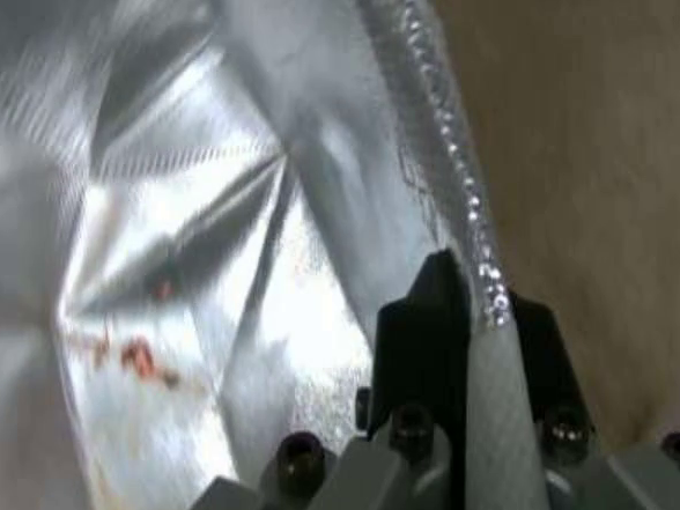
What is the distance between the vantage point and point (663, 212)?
46.5 cm

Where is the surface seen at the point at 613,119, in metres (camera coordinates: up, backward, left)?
(0.101, -0.529, -0.272)

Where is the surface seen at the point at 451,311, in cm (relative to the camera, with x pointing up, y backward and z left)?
(-0.9, -11.9, -2.4)

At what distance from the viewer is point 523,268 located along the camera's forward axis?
1.429 ft

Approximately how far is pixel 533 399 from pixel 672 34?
0.653 metres

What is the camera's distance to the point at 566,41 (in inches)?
23.59

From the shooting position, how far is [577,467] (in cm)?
8.8

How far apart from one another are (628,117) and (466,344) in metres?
0.508

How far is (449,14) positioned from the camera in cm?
61.9

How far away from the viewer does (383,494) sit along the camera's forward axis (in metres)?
0.079

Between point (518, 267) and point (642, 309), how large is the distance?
0.099 metres

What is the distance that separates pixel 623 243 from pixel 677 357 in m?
0.086

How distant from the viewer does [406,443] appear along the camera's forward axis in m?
0.094

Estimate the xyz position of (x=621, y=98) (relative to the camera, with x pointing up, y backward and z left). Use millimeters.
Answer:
(121, -546, -289)

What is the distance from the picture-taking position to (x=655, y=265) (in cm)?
43.5

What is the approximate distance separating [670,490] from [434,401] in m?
0.043

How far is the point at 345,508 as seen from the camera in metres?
0.077
